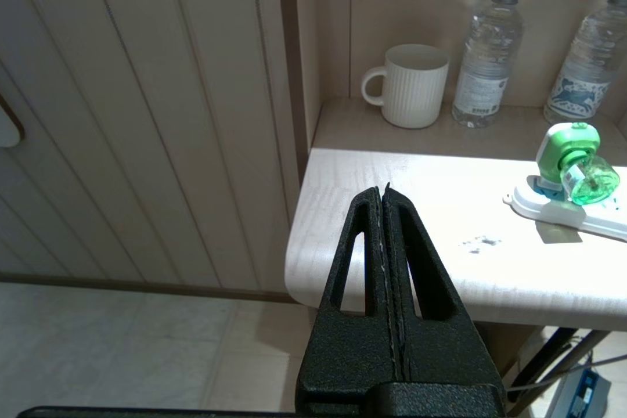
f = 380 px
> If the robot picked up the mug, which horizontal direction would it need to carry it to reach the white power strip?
Right.
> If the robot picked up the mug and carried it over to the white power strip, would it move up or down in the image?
Down.
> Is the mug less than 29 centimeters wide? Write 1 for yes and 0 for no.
1
